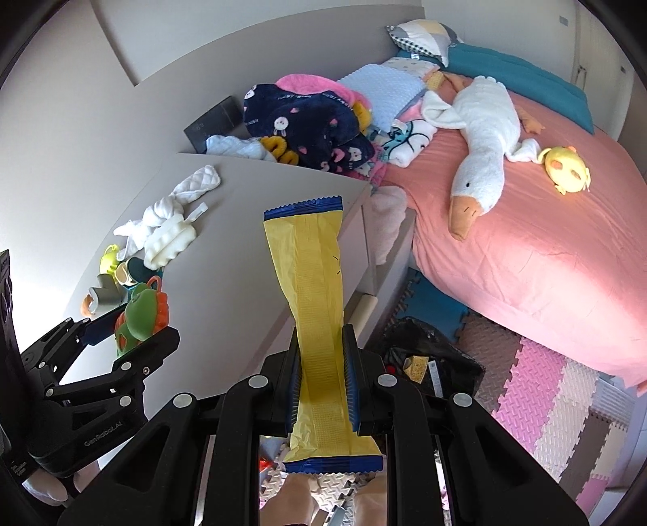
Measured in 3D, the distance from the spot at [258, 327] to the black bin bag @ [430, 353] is 28 inches.
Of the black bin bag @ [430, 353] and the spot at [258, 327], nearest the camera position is the spot at [258, 327].
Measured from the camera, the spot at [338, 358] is 4 inches away.
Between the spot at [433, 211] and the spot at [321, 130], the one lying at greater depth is the spot at [433, 211].
